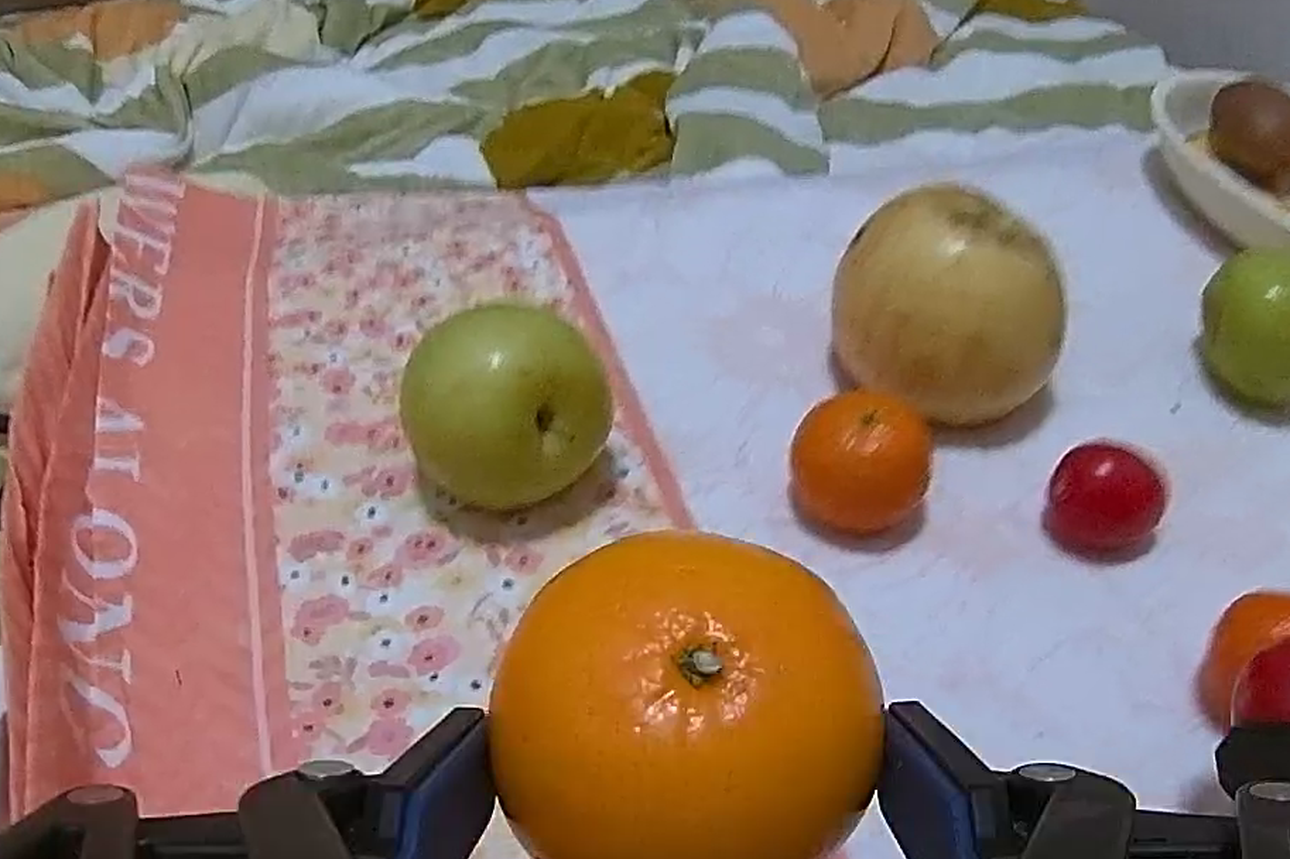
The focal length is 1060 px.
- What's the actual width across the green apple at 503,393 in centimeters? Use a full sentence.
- The real-world width of the green apple at 503,393 is close to 5.1 cm.
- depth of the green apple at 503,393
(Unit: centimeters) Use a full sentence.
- The camera is separated from the green apple at 503,393 by 24.8 cm.
